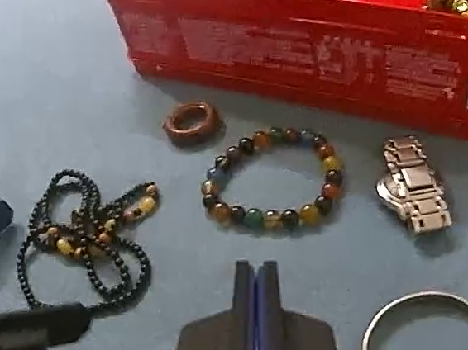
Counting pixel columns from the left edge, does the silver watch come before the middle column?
no
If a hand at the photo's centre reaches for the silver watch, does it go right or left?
right
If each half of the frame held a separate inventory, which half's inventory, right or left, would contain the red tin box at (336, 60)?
right
